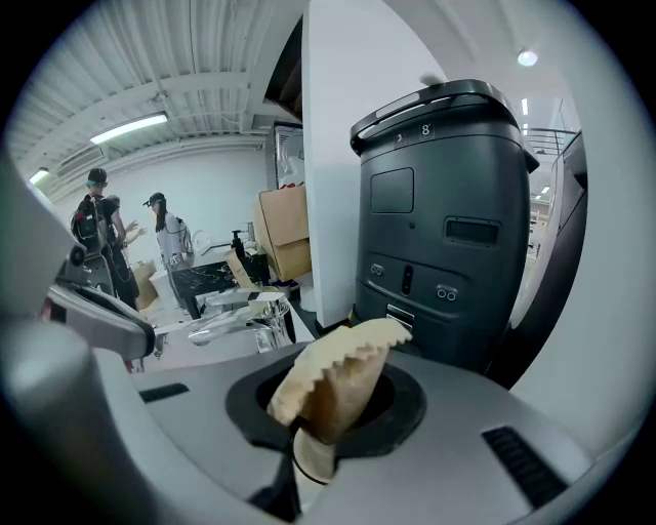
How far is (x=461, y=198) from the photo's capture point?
26.4 centimetres

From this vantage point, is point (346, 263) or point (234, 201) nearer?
point (346, 263)

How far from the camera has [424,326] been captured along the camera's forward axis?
1.280 ft

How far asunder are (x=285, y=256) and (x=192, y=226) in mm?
2928

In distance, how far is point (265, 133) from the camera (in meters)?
2.149

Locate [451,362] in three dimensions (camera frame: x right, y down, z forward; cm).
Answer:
(35.2, 28.8, 33.5)

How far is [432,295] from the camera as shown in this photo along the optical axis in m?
0.365

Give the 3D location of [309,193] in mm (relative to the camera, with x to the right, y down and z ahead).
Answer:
(-97, -325, 676)

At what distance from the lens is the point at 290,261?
0.801 meters

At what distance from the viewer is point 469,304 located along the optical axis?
288 millimetres

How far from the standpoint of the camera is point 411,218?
0.373 meters

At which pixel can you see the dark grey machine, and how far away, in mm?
[441, 236], 321 mm

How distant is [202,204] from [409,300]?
3.493 metres

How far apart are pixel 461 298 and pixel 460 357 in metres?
0.183

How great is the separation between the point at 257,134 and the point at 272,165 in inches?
69.00

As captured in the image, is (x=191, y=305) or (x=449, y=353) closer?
(x=449, y=353)

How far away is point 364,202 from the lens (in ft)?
1.703

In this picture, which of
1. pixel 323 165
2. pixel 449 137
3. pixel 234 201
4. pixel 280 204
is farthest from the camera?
pixel 234 201
